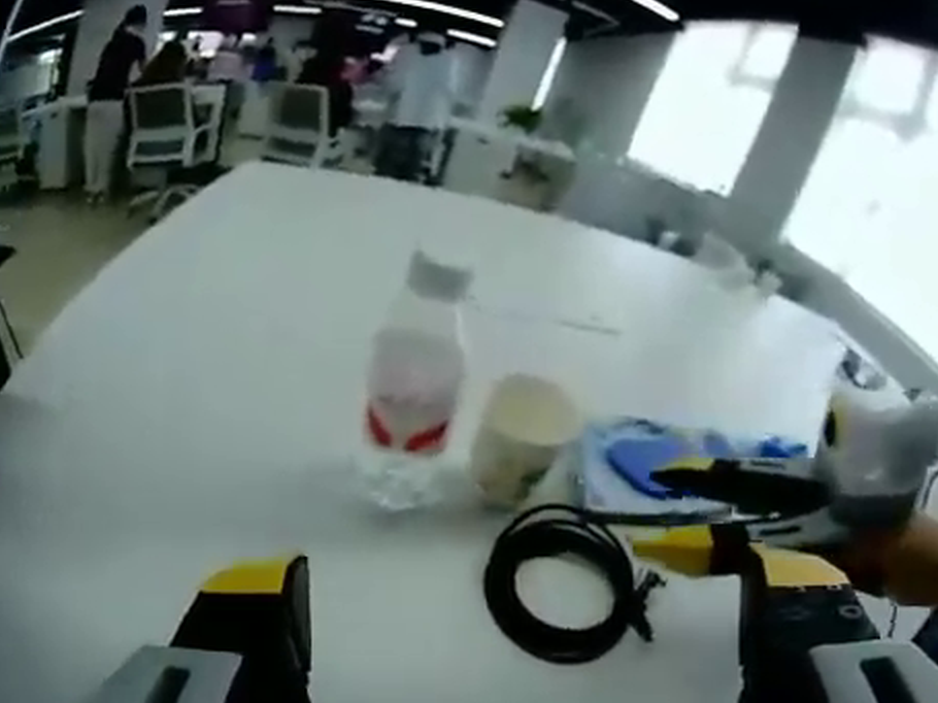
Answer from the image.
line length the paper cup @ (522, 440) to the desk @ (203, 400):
25.9 centimetres.
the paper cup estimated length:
9.2 centimetres.
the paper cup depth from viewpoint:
26.4 centimetres.
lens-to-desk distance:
29.0 centimetres.
